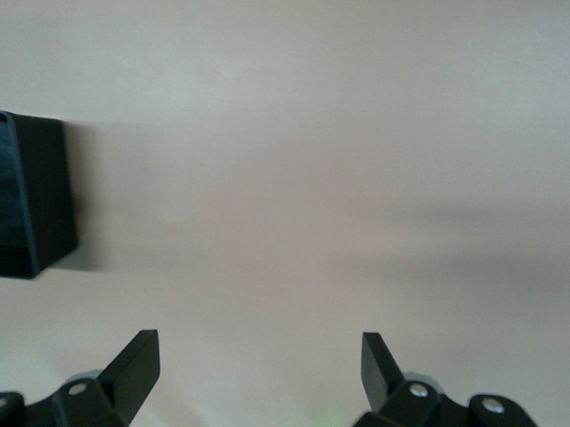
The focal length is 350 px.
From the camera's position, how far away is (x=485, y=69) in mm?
459

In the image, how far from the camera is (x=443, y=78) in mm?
467

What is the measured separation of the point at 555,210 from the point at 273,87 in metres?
0.442

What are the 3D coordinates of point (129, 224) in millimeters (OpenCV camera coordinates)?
(-266, 16, 579)

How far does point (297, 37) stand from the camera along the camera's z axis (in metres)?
0.477

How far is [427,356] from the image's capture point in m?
0.570

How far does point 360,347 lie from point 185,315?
0.308 metres

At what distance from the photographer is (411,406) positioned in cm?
9.7

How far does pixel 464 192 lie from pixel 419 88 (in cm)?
16.3

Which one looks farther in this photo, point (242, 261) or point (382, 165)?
point (242, 261)

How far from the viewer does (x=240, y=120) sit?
51.5 centimetres

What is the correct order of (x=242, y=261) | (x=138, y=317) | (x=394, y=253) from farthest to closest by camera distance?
(x=138, y=317), (x=242, y=261), (x=394, y=253)

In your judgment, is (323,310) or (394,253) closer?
(394,253)

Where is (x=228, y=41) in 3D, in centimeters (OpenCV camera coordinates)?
(-8.4, -24.8, 48.9)

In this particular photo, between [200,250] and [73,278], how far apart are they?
25.4 centimetres

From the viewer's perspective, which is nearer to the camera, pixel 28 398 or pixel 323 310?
pixel 323 310

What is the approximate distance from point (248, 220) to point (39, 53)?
411 mm

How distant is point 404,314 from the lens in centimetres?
55.7

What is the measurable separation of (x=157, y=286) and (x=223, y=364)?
18.6 cm

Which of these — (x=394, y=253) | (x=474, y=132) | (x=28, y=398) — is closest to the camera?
(x=474, y=132)

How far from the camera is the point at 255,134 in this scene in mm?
517

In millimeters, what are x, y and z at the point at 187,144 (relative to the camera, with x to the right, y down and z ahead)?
(-155, -109, 533)

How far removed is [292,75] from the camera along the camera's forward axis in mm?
490
